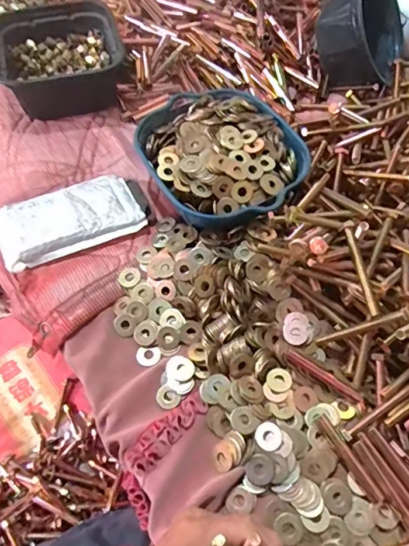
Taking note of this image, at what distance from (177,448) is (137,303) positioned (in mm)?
157

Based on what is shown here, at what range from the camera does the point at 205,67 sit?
28.29 inches

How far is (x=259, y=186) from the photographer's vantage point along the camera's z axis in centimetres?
52.5

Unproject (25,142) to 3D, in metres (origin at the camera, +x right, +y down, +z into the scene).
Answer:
(-0.239, -0.174, 0.613)

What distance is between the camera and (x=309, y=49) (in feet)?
2.380

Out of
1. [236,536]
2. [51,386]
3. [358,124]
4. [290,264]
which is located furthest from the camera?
[51,386]

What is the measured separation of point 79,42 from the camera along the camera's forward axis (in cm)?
67.1

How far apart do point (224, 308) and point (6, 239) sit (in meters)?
0.254

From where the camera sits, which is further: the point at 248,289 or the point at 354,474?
the point at 248,289

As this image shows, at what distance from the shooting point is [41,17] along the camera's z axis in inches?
26.07

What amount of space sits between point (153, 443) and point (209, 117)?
0.379 m

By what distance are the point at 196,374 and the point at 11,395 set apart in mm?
594

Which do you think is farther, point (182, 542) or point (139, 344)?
point (139, 344)

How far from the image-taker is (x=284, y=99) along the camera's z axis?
698 mm

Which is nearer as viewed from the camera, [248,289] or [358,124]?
[248,289]

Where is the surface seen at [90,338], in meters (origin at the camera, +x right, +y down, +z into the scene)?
(-0.122, 0.069, 0.495)

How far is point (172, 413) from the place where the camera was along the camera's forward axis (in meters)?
0.448

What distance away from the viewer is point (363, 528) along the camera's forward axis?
0.411 meters

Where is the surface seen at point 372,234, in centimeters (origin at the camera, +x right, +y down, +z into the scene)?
(18.3, -4.2, 50.3)

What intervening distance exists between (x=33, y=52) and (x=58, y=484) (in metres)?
0.704

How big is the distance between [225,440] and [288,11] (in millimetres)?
658

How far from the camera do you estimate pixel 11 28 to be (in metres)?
0.644

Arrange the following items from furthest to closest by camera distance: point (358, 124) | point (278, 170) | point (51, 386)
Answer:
point (51, 386)
point (358, 124)
point (278, 170)
